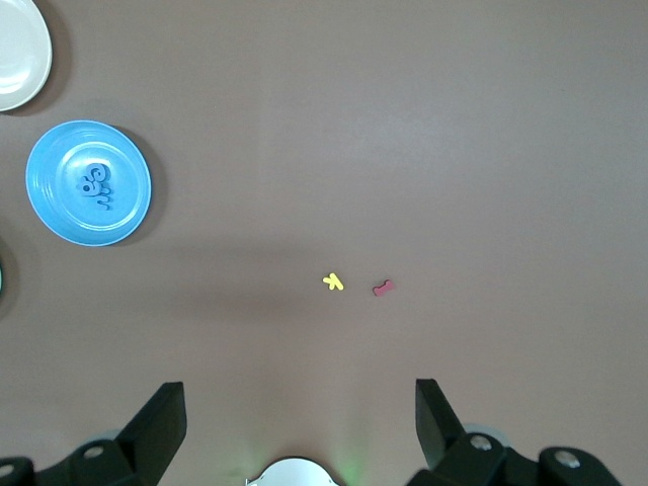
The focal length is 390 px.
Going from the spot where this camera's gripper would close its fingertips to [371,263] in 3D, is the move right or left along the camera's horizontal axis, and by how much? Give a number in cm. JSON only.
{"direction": "right", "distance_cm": 8.6}

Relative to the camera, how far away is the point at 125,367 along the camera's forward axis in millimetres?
697

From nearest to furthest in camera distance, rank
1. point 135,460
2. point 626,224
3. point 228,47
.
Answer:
point 135,460
point 228,47
point 626,224

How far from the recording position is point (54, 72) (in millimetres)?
613

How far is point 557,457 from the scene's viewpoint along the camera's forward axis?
9.6 cm

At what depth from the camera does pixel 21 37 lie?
599 mm

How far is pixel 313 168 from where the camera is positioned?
2.087 feet

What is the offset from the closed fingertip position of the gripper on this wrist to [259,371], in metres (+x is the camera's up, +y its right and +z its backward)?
(-0.165, -0.107, -0.532)

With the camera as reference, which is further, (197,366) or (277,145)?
(197,366)

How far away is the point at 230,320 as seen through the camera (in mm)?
681

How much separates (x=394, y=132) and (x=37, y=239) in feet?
2.04

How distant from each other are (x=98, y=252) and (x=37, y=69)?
11.76 inches

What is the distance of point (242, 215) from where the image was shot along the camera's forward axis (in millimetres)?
650

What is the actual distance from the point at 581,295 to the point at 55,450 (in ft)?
3.26

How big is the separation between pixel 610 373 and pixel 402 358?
0.37 metres

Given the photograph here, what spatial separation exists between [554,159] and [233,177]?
522 mm

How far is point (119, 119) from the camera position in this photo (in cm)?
62.5

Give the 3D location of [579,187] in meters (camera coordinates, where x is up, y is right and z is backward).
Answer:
(0.093, 0.416, -0.638)

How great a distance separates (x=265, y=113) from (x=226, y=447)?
23.59 inches

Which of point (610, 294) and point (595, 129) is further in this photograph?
point (610, 294)

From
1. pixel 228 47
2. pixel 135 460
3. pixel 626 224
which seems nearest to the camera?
pixel 135 460

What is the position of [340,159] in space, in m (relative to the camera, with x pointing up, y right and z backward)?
(0.137, 0.023, -0.633)

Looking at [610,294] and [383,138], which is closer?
[383,138]

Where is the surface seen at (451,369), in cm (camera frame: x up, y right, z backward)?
(-22.1, 22.2, -69.3)

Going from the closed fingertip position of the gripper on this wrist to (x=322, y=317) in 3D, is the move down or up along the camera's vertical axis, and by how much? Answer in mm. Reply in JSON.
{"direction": "down", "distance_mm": 66}

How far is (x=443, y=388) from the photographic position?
0.70 m

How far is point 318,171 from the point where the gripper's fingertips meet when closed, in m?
0.51
